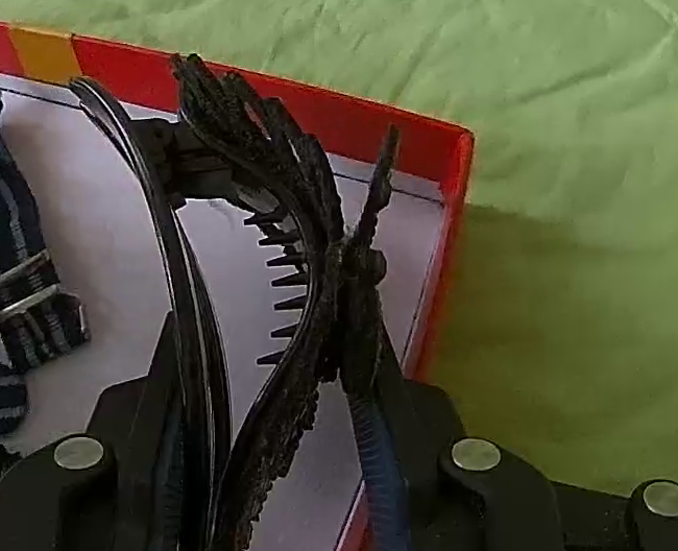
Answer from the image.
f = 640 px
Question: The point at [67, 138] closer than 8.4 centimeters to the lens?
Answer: no

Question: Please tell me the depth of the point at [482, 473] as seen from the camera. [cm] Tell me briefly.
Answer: Depth: 7.9 centimeters.

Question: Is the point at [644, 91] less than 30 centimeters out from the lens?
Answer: yes

